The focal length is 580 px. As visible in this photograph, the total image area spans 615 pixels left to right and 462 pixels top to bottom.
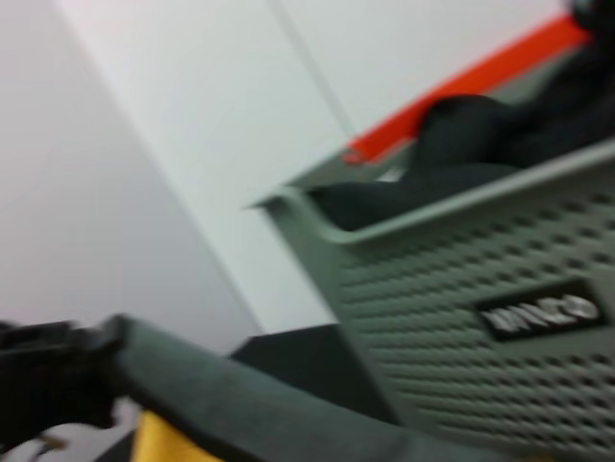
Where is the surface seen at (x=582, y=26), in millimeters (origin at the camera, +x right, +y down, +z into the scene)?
(181, -139, 395)

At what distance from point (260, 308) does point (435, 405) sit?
23.56 inches

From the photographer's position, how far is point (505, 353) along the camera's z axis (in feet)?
0.849

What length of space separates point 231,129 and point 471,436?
51.9 centimetres

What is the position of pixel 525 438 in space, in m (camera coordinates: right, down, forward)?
(0.100, 0.097, 0.278)

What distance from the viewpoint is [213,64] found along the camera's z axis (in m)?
0.694

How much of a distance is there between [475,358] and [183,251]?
66.5cm

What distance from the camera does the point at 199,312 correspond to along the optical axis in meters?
0.876

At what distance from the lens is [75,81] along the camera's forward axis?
831mm

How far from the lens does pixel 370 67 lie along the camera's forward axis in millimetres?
558

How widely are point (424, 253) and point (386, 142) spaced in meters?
0.212

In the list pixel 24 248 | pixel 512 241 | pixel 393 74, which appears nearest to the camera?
pixel 512 241

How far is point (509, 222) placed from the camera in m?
0.222

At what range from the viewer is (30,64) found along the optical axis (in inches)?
31.35

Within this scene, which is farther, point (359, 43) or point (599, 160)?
point (359, 43)

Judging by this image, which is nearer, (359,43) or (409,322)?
(409,322)

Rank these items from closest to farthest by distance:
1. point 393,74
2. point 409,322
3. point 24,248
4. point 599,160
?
point 599,160 < point 409,322 < point 393,74 < point 24,248

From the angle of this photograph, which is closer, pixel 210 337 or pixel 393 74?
pixel 393 74

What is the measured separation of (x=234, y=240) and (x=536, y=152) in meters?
0.617

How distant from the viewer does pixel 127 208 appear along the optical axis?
839 mm

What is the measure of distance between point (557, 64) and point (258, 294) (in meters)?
0.571

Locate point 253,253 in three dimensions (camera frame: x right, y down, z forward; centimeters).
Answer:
(-8.8, 3.0, 83.8)

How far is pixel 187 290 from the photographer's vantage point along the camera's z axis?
0.872 m
